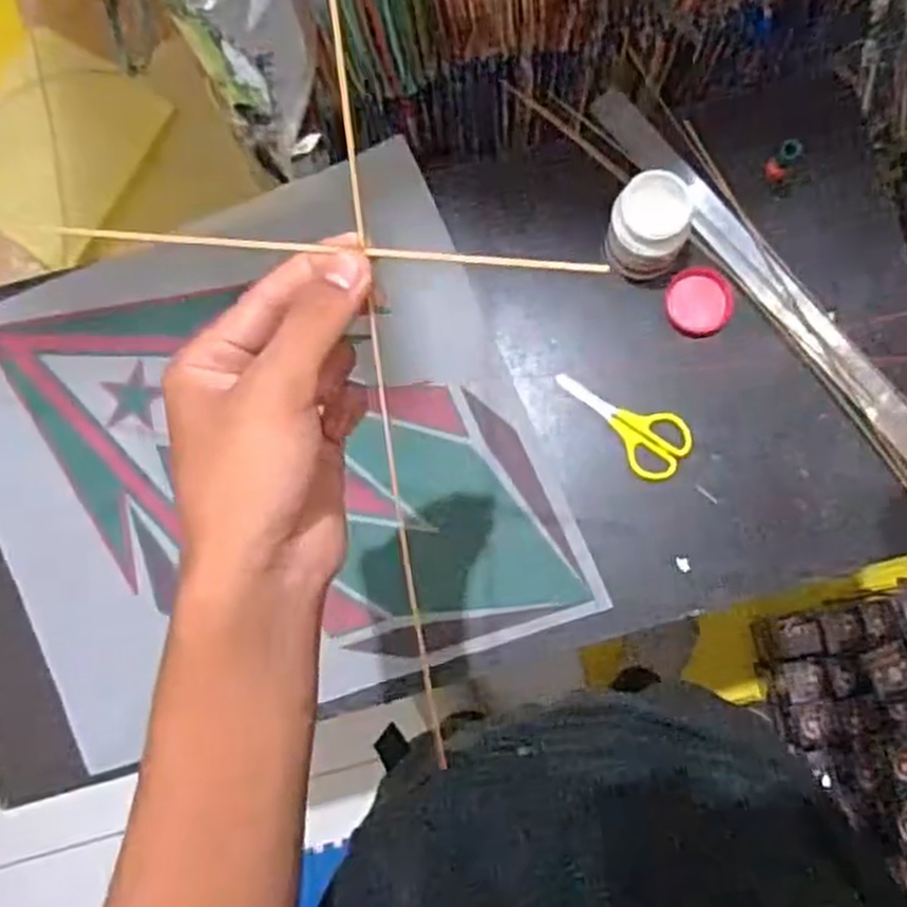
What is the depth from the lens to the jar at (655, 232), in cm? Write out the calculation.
Opposite edges: (649, 169), (649, 281)
True size parallel to the image plane ≈ 8.5 cm
Size in pixels = 281 − 169 = 112 px
Focal length ≈ 850 px
Distance from the camera = focal length × true size / size in pixels = 850 × 8.5 / 112 = 64.5 cm
